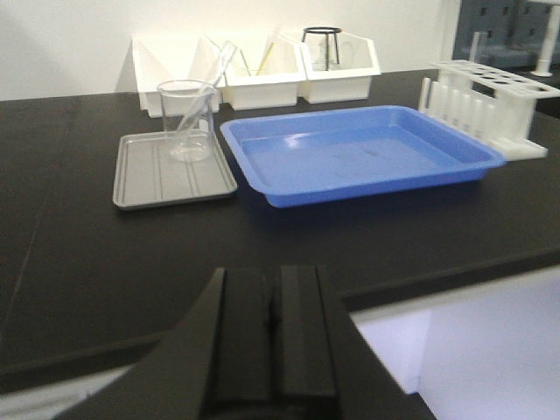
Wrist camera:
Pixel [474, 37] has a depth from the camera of 43.3 inches.
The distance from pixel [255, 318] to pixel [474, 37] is 47.6 inches.
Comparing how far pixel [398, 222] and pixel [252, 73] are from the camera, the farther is pixel [252, 73].
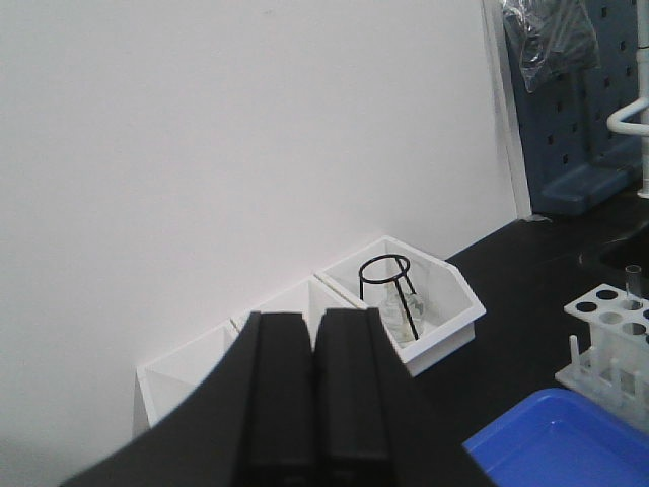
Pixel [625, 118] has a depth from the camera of 34.3 inches.
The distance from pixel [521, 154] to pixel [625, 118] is 7.2 inches.
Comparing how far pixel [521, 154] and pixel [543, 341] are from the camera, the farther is pixel [521, 154].
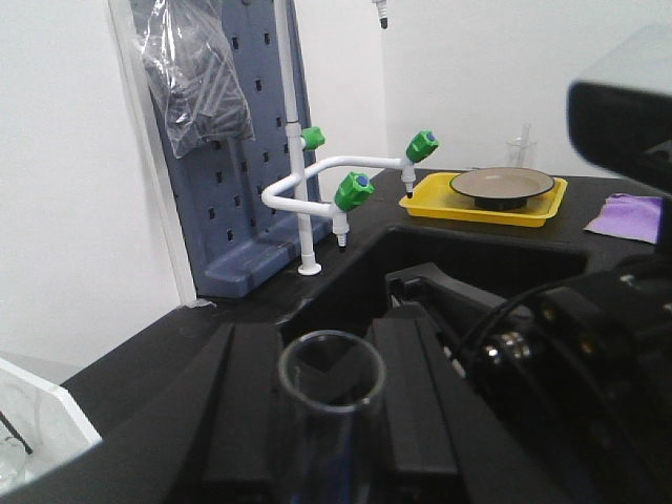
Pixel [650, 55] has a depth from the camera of 5.4 inches.
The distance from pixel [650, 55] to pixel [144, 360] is 30.1 inches.
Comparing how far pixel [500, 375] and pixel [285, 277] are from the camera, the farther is pixel [285, 277].
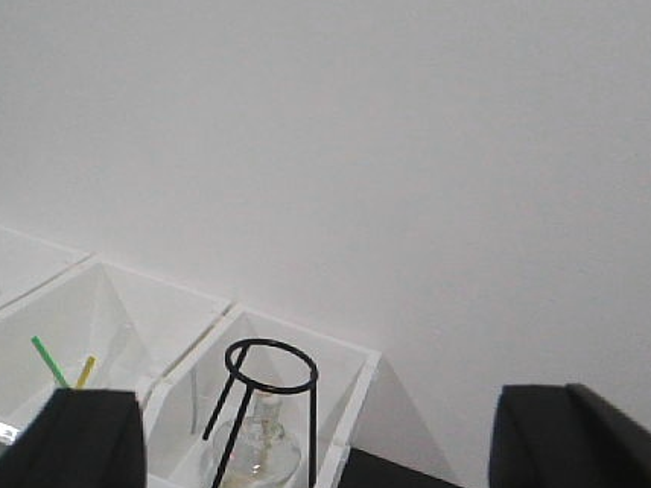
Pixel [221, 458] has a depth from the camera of 24.5 inches.
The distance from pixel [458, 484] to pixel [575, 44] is 17.2 inches.
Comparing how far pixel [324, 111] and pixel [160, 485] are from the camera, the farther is pixel [324, 111].
